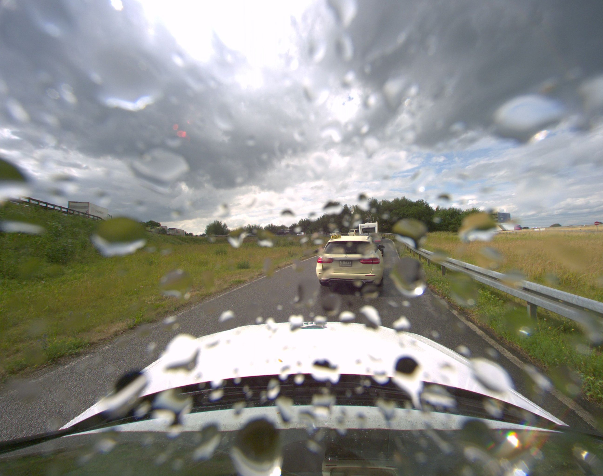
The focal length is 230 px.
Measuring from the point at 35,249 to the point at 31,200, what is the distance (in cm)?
2099

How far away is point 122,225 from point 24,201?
20.1m

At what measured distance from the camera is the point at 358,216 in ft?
229

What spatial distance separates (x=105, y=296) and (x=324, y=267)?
21.1 feet

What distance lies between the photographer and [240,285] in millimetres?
7180

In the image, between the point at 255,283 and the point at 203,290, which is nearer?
the point at 203,290

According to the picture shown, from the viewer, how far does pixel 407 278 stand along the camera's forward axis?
746 cm

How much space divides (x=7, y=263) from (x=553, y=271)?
17.6 metres

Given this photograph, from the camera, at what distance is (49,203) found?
26027mm

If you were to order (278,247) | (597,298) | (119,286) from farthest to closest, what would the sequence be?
(278,247) → (119,286) → (597,298)

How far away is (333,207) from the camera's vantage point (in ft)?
252

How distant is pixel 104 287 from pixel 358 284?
7.71 metres

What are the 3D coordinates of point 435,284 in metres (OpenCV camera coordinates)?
(3.50, 1.26, 6.08)

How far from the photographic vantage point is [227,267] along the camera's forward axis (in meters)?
11.8

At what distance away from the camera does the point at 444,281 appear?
229 inches

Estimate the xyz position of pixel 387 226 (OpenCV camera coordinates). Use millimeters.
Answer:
(23188, -2796, 64202)

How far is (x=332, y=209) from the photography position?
7622 cm

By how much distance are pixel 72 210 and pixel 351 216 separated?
64194 mm

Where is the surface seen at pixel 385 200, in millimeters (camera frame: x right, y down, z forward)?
(26767, -11927, 75627)

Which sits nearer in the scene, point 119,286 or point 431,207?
point 119,286

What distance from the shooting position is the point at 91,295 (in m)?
6.51

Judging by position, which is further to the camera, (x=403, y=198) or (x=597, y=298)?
(x=403, y=198)

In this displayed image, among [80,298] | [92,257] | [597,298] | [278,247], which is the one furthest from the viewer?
[278,247]
